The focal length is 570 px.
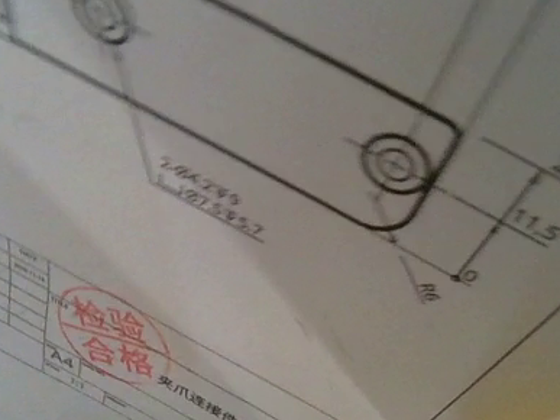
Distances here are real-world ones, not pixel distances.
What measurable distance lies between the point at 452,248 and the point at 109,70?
0.152 feet

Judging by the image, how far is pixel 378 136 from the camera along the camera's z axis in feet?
0.200

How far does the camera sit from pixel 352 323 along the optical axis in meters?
0.079

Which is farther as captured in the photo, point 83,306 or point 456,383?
point 83,306

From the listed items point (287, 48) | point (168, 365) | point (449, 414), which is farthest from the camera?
point (168, 365)

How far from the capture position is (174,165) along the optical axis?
0.076 m

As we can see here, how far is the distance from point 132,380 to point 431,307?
70mm

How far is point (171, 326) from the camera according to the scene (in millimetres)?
98

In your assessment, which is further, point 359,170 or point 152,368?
point 152,368

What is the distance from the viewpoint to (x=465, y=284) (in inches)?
2.63

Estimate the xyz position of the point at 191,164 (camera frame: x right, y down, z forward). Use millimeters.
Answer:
(-11, -6, 75)

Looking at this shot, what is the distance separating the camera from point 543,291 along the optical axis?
6.3 centimetres

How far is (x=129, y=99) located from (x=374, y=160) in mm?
32

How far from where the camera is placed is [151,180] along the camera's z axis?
8.0 centimetres

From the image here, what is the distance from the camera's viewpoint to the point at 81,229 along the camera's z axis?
9.3 centimetres

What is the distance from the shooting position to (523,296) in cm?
6.4

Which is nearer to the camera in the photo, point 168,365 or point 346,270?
point 346,270

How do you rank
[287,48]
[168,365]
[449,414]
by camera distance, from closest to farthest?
[287,48] < [449,414] < [168,365]

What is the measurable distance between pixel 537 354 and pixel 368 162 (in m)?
0.032

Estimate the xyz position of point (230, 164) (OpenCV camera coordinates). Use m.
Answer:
(-0.006, -0.006, 0.072)

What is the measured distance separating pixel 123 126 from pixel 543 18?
0.051m

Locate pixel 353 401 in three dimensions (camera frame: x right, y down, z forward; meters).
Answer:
(0.012, 0.031, 0.089)
